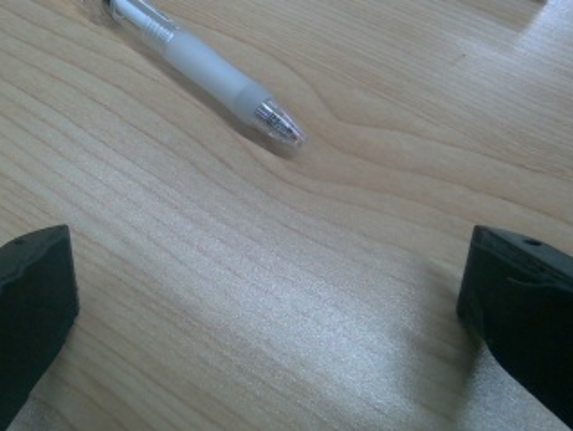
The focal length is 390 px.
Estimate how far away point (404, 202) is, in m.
0.111
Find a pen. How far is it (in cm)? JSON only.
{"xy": [211, 67], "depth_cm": 12.1}
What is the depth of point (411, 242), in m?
0.106
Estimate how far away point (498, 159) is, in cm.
11.7
